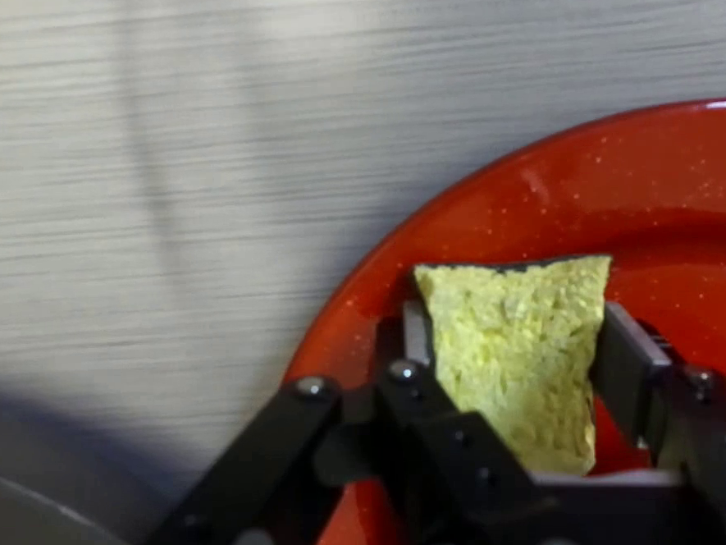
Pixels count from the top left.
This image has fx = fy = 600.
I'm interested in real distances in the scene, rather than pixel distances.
What's the length of the vector from pixel <16, 166> to pixel <513, 253>?
=> My estimate is 145 millimetres.
Which is nearest the camera out of pixel <23, 338> and pixel <513, 253>?
=> Pixel <513, 253>.
What's the distance to the sponge seen at <519, 360> from the camera position?
=> The camera is 151 millimetres from the sponge seen at <519, 360>.
Please estimate how far the sponge seen at <519, 360> lies from pixel <552, 233>.
=> Looks like 35 millimetres.
How far does pixel <610, 483> sit from pixel <228, 43>?
=> It comes to 141 millimetres.
